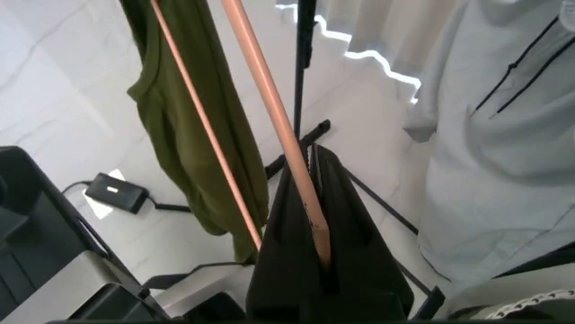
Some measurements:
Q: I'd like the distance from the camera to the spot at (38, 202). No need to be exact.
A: 14in
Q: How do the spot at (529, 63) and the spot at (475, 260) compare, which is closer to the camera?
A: The spot at (529, 63)
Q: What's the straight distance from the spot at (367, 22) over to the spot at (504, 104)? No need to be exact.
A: 44in
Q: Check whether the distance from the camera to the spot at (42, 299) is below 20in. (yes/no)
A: Yes
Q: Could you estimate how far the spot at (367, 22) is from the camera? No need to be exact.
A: 54in
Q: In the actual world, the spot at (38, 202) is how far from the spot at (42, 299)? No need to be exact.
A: 5in
